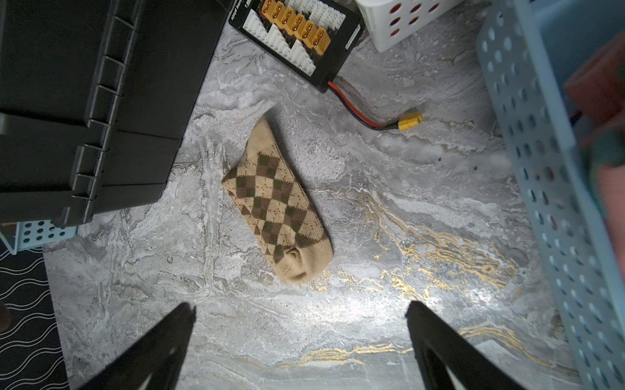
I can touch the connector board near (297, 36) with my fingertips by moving 0.8 centimeters to the left, 12.0 centimeters up and 19.8 centimeters forward.
